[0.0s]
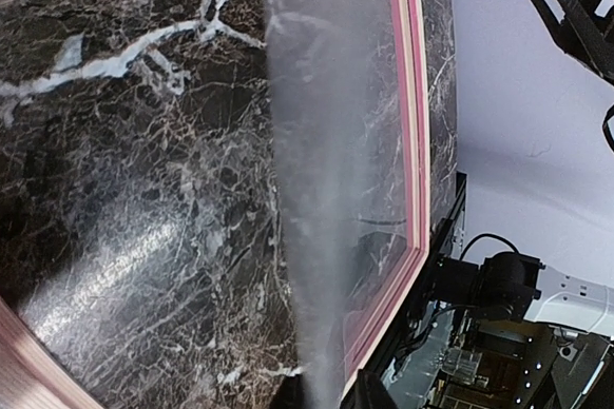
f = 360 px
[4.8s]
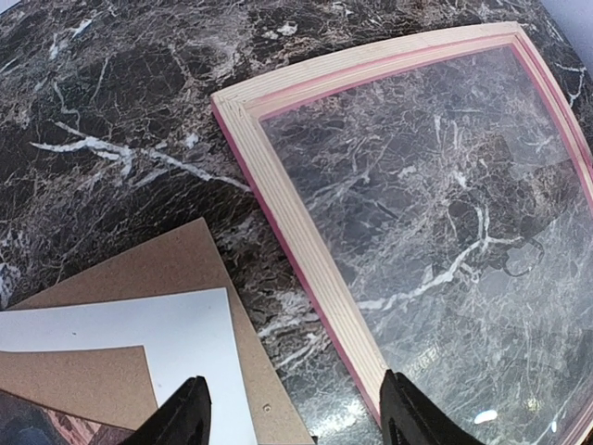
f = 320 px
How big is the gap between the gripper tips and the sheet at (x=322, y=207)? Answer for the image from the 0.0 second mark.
approximately 13.6 cm
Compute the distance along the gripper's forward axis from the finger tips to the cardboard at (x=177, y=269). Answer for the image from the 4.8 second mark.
approximately 7.2 cm
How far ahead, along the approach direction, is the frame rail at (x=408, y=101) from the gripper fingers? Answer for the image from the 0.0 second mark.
approximately 24.3 cm
